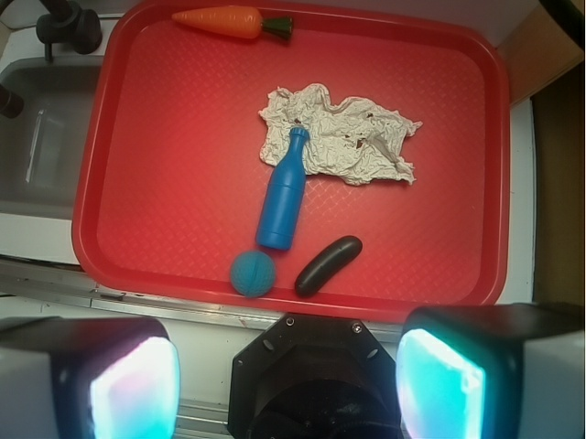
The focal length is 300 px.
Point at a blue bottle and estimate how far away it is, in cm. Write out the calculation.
Position in the image: (286, 189)
Edges: (272, 247), (301, 128)
Apparent size = sqrt((301 - 272)**2 + (247 - 128)**2) = 122 px
Real size ~ 10.9 cm
Distance = focal length * real size / apparent size = 300 * 10.9 / 122 = 26.8 cm
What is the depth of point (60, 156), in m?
0.299
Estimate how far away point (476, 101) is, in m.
0.295
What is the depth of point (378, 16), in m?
0.290
